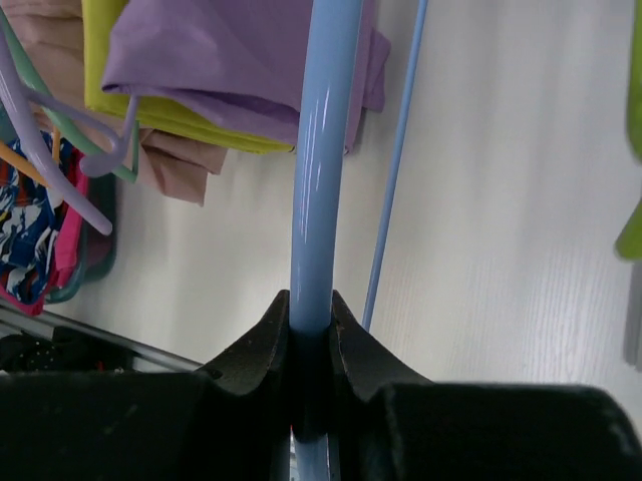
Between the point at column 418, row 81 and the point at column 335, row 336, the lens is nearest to the point at column 335, row 336.
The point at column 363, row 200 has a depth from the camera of 0.511 m.
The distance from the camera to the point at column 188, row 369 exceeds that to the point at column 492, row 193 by 0.156 m.
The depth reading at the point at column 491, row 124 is 0.455 m.
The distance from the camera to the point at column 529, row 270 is 0.431 m.
